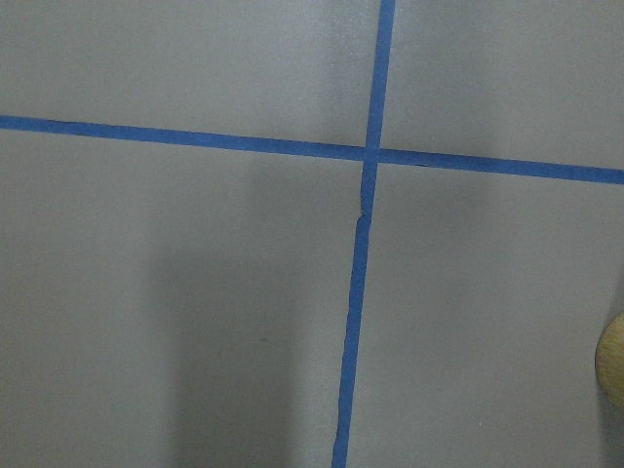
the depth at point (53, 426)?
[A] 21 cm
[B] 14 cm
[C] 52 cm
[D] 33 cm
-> [D] 33 cm
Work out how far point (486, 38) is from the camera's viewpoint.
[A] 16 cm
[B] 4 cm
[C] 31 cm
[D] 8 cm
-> [C] 31 cm
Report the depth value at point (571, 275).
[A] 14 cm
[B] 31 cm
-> [B] 31 cm
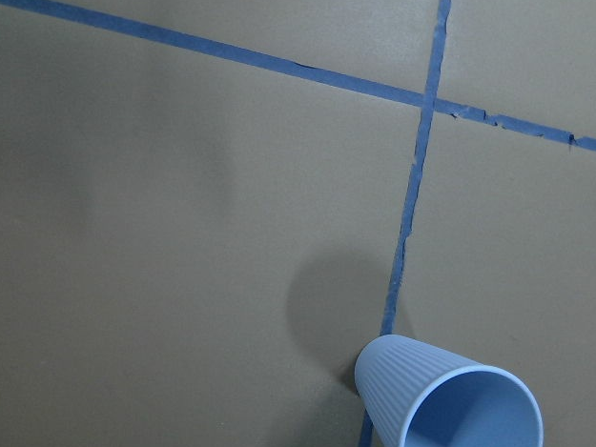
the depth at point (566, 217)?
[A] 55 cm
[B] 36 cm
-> [B] 36 cm
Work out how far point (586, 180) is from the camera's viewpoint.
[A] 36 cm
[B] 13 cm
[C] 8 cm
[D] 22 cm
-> [A] 36 cm
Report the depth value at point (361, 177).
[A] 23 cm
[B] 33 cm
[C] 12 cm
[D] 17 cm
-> [B] 33 cm
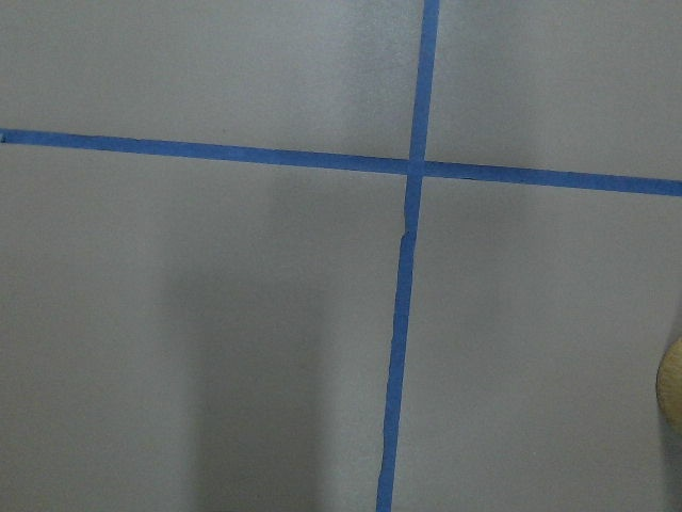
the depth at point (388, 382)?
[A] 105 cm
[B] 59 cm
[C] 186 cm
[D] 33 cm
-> [D] 33 cm
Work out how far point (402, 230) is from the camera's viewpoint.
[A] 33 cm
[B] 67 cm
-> [A] 33 cm
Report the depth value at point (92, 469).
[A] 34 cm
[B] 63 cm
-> [A] 34 cm
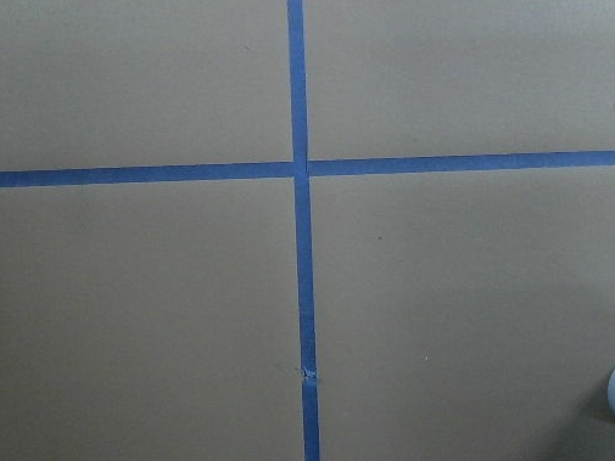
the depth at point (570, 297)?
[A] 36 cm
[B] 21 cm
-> [A] 36 cm
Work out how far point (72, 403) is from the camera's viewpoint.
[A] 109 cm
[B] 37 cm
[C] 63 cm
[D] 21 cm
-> [B] 37 cm
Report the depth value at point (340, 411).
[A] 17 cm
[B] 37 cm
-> [B] 37 cm
